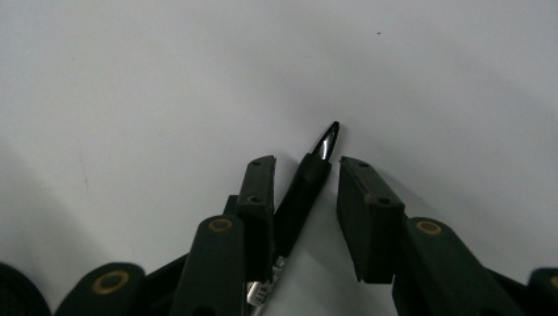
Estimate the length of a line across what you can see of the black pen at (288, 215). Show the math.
Real span ~ 1.0 cm
Edge pixels: (278, 210), (303, 222)
Apparent span = sqrt((303 - 278)**2 + (222 - 210)**2) = 28 px
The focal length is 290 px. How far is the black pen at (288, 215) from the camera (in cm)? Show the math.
Depth = focal length * real span / apparent span = 290 * 1.0 / 28 = 10.4 cm
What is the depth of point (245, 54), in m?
0.127
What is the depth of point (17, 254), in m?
0.124
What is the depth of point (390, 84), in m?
0.118
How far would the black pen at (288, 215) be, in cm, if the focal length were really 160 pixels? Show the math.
Depth = focal length * real span / apparent span = 160 * 1.0 / 28 = 5.7 cm
